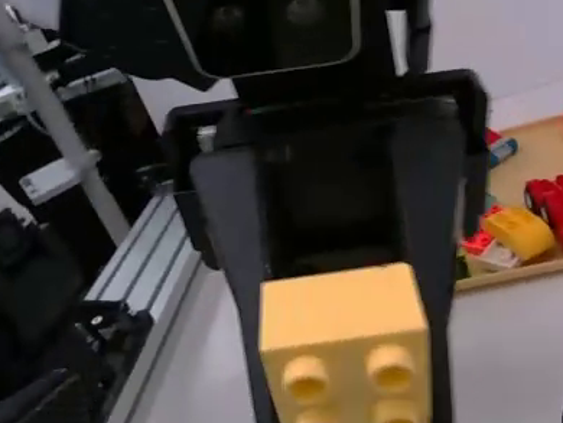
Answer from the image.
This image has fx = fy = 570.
what's the forward distance to the pale yellow plastic block located at [344, 344] from the fingertips along the gripper's axis
No need to be exact.
0.01 m
